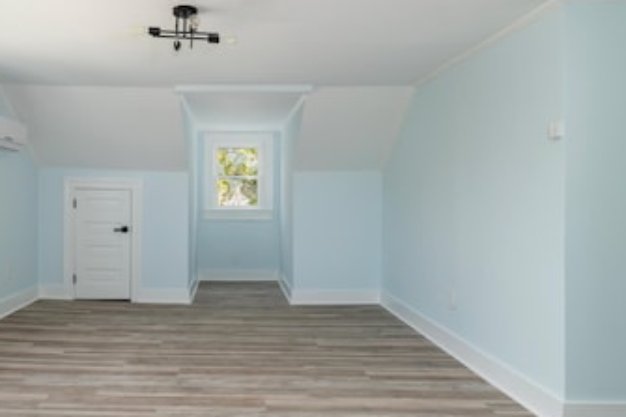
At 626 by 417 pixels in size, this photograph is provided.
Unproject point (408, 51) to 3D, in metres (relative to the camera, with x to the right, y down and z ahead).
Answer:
(0.70, -1.23, 4.09)

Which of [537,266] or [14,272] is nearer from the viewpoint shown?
[537,266]

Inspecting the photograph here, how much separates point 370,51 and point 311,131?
1.69 m

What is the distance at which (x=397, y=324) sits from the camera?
5.31 meters

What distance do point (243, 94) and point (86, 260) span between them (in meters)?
2.85

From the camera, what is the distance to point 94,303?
560 cm

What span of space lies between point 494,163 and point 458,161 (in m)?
0.56

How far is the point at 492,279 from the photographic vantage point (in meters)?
3.80

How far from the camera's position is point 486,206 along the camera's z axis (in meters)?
3.87

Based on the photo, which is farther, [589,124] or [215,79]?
[215,79]

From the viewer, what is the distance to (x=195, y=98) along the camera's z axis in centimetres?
539

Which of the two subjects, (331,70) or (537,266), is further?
(331,70)

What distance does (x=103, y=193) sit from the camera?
585 centimetres

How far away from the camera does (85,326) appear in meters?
4.64

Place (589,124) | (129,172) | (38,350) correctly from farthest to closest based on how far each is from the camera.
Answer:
(129,172) → (38,350) → (589,124)

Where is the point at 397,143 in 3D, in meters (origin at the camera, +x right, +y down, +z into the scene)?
(0.87, -0.73, 5.78)

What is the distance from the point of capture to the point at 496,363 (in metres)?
3.69

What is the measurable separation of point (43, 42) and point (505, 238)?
357 cm

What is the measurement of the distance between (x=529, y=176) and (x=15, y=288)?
16.4 ft

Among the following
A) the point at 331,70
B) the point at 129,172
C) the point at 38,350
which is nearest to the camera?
the point at 38,350

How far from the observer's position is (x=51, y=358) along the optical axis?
365cm

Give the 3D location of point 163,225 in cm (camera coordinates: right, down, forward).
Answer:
(-188, 21, 598)

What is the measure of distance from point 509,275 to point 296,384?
1.59 m
